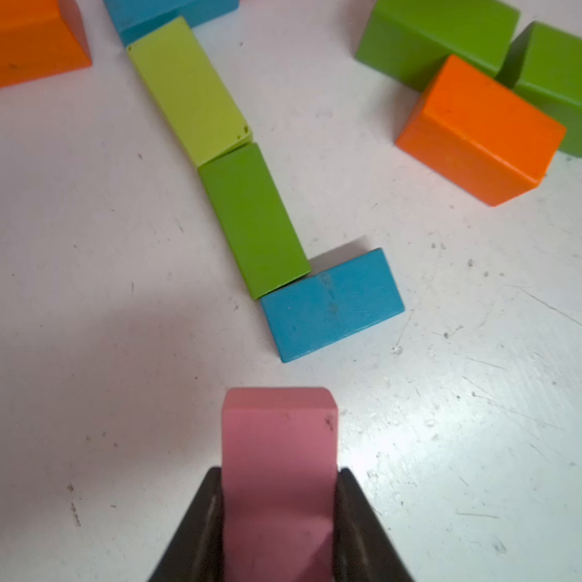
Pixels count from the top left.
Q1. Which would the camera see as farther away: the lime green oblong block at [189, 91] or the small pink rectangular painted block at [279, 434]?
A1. the lime green oblong block

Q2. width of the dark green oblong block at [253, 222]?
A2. 2.8 cm

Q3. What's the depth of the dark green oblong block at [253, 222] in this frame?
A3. 15.1 cm

